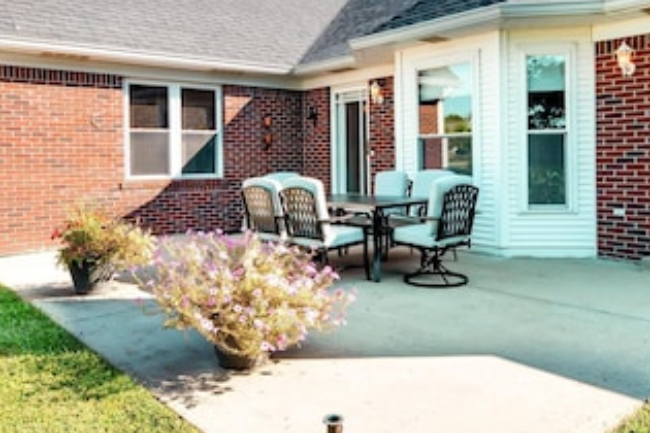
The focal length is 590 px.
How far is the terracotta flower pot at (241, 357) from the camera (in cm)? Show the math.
Opposite edges: (213, 349), (268, 358)
Physical size ≈ 35.5 cm
Size in pixels = √((268 − 213)² + (358 − 349)²) = 56 px
Depth = focal length × physical size ÷ size in pixels = 590 × 35.5 ÷ 56 = 374.0 cm
